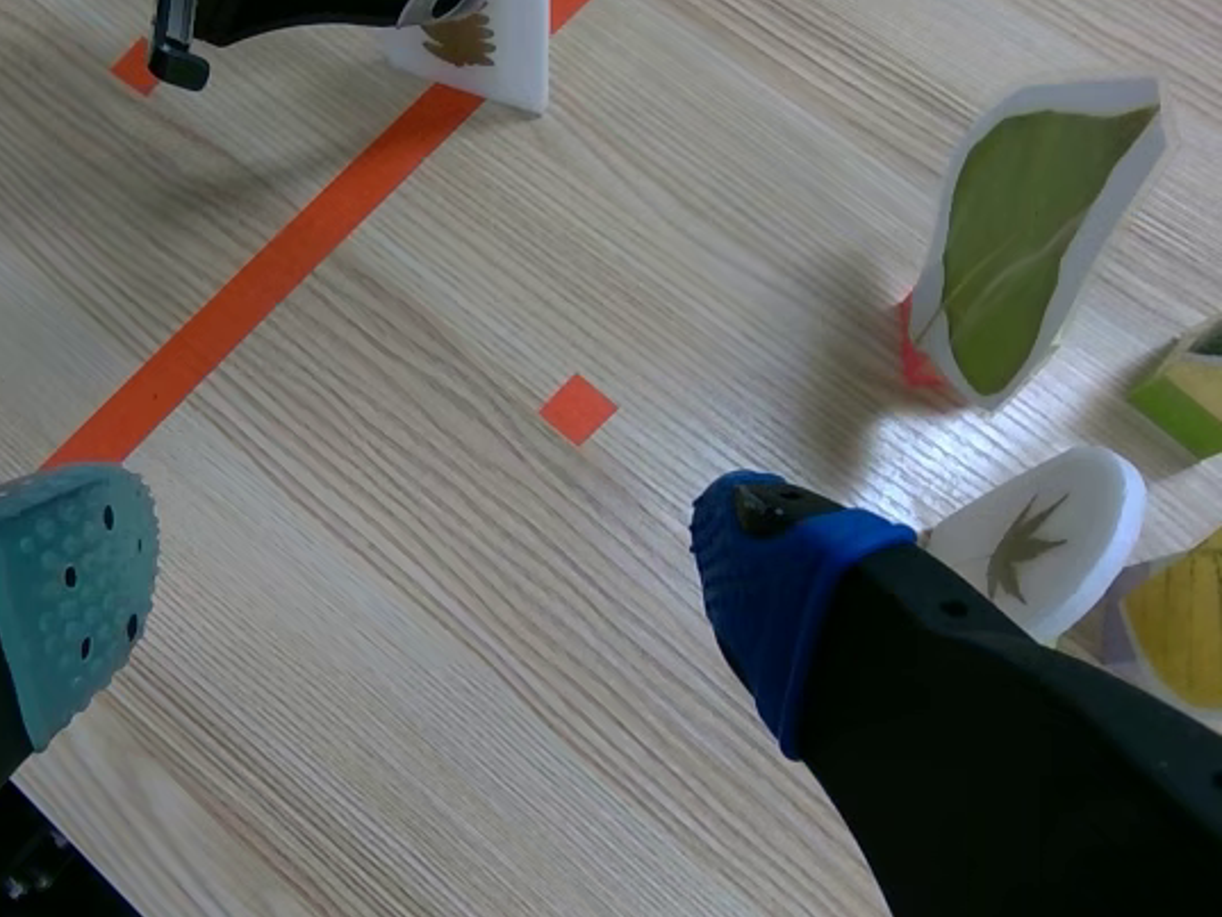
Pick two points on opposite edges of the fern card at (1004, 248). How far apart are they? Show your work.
True span ≈ 9.4 cm
Edge pixels: (936, 367), (1101, 82)
Apparent span = √((1101 − 936)² + (367 − 82)²) = 329 px
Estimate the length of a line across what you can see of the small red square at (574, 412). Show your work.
True span ≈ 2.1 cm
Edge pixels: (557, 430), (597, 389)
Apparent span = √((597 − 557)² + (430 − 389)²) = 57 px
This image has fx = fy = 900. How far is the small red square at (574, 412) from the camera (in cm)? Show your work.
Depth = focal length × true span ÷ apparent span = 900 × 2.1 ÷ 57 = 33.2 cm
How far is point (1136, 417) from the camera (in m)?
0.318
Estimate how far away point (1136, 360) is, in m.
0.324
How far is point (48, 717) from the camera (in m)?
0.104
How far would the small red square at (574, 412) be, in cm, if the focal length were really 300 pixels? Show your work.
Depth = focal length × true span ÷ apparent span = 300 × 2.1 ÷ 57 = 11.1 cm
